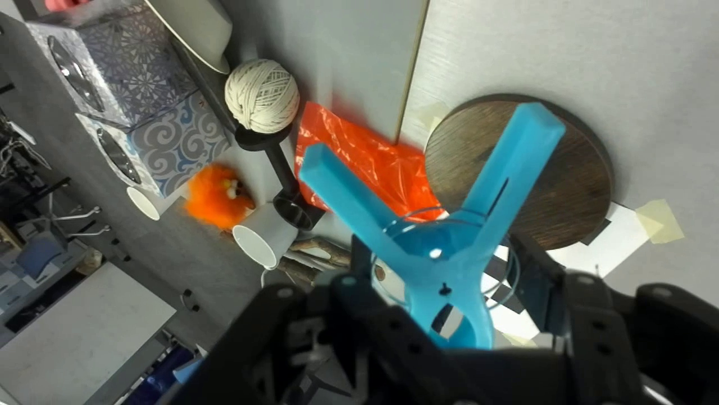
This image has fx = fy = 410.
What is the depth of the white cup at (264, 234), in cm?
64.3
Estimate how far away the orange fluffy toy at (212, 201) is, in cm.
68.6
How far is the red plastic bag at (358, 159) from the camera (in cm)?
45.6
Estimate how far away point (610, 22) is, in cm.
27.3
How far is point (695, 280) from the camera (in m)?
0.354
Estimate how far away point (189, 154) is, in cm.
57.5
